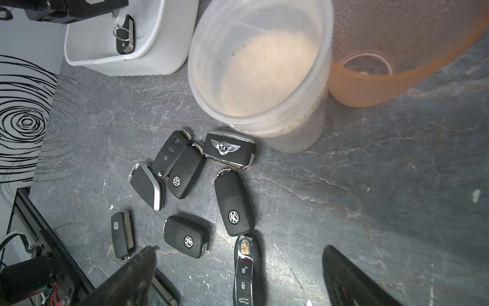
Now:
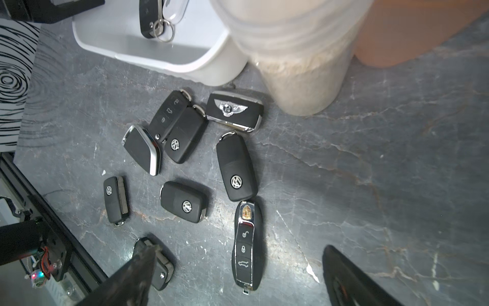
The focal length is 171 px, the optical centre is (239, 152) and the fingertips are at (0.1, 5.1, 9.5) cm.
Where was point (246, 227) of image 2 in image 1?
[245, 262]
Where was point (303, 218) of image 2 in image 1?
[299, 252]
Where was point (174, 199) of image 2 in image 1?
[176, 234]
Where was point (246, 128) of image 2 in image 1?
[241, 165]
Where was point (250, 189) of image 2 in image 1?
[247, 224]
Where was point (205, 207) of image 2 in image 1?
[206, 242]
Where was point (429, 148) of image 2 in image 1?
[411, 181]
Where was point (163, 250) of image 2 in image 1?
[167, 285]
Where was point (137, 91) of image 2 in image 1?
[142, 131]
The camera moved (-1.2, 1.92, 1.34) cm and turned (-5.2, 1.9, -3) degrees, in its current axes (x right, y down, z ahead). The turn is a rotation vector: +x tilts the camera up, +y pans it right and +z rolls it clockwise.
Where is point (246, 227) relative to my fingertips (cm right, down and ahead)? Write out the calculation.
Same point in image 1: (245, 262)
Lens distortion: small, but non-square pixels can throw off triangulation
Depth ≈ 16.9 cm
Right of the camera ≈ 0.7 cm
Down from the camera ≈ 6.9 cm
Offset = (right, down, depth) − fingertips = (0.7, 6.9, 16.9) − (0.1, 5.1, 9.5) = (0.6, 1.8, 7.4) cm
Would the fingertips close on that exact spot? no
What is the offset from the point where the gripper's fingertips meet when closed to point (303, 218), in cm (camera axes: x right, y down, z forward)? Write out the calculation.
Same point in image 1: (299, 252)
Lens distortion: small, but non-square pixels can throw off triangulation
Depth ≈ 16.3 cm
Right of the camera ≈ 6.1 cm
Down from the camera ≈ 5.9 cm
Offset = (right, down, depth) − fingertips = (6.1, 5.9, 16.3) − (0.1, 5.1, 9.5) = (6.0, 0.8, 6.8) cm
Would the fingertips close on that exact spot? no
